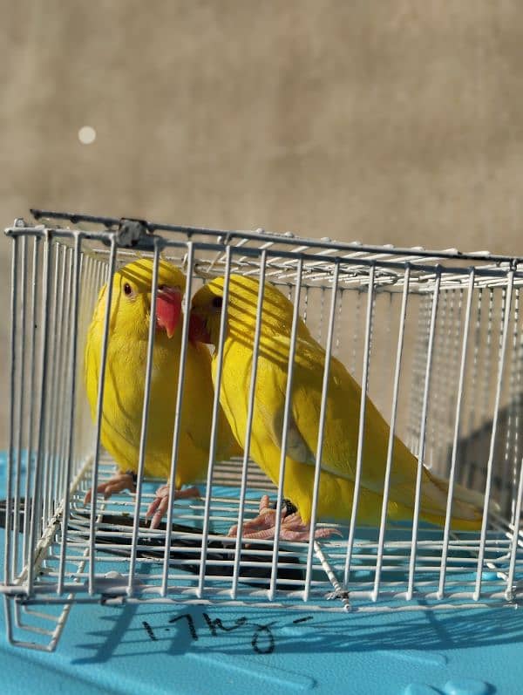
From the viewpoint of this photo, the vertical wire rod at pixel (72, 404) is 42.5 cm away.
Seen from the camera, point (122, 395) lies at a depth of 56.1 cm.
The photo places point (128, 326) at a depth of 56.3 cm.
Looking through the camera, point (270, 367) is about 52.1 cm away.
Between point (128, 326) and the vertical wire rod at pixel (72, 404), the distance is 14.3 cm.
